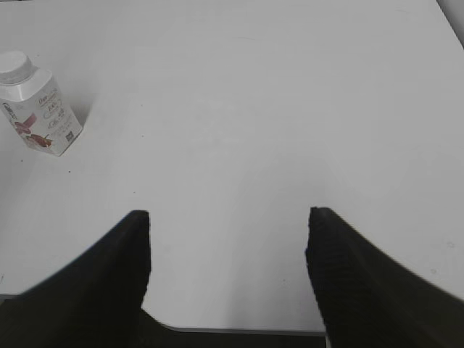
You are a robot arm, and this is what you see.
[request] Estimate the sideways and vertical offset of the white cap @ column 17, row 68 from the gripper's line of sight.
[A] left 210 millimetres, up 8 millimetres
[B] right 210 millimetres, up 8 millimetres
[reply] A
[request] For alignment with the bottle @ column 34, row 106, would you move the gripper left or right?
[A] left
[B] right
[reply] A
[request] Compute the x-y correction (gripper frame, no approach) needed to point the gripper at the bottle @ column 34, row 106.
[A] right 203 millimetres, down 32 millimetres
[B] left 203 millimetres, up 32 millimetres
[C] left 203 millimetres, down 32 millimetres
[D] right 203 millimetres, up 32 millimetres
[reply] C
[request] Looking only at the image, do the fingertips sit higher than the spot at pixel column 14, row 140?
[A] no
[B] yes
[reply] A
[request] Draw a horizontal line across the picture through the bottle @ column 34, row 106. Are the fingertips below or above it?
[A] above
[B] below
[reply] B
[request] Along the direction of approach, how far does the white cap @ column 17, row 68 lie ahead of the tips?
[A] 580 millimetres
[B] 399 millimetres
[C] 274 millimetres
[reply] C
